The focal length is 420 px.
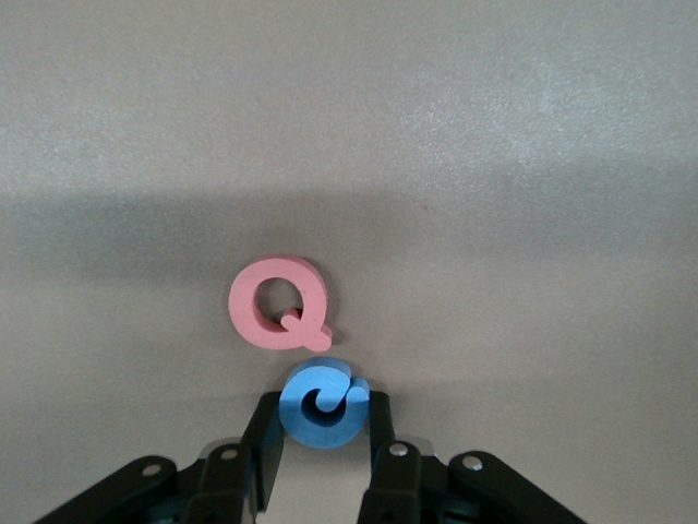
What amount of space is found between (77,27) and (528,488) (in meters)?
0.186

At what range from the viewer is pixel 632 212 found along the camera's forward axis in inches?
5.63

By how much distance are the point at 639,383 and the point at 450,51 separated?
0.446 ft

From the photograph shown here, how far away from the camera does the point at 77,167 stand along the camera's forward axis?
0.467ft

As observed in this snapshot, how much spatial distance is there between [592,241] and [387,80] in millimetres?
89

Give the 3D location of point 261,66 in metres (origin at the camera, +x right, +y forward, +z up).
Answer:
(-0.029, 0.136, 0.064)

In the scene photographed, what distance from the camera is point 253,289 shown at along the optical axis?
14.1cm

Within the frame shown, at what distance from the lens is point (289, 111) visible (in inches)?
5.44

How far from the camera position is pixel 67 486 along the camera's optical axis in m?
0.164

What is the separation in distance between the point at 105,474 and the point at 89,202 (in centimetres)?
10.5

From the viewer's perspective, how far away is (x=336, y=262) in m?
0.147

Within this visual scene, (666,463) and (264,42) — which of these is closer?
(264,42)

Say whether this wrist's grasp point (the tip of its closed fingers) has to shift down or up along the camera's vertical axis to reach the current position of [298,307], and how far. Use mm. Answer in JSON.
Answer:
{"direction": "up", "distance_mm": 44}

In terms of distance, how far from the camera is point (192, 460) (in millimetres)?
162

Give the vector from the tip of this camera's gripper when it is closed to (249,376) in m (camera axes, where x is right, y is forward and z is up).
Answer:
(-0.027, -0.009, 0.018)

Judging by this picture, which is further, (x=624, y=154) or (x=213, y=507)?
(x=624, y=154)

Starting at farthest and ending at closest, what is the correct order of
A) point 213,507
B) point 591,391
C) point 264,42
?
1. point 591,391
2. point 264,42
3. point 213,507

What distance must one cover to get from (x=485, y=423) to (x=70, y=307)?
0.158 meters

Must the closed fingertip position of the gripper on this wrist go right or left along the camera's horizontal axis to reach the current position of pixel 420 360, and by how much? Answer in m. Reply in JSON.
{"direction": "right", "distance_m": 0.036}

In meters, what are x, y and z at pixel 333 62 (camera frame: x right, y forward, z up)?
(-0.006, 0.135, 0.065)

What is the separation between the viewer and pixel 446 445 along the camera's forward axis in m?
0.159

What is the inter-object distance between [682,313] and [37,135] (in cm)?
23.2

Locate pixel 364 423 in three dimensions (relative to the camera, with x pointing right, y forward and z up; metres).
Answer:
(0.005, 0.149, -0.056)

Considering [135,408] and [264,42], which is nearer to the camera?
[264,42]

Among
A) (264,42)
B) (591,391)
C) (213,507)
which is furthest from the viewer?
(591,391)

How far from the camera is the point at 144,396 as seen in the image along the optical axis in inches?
6.19

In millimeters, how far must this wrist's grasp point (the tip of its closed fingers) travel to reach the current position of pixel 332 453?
13
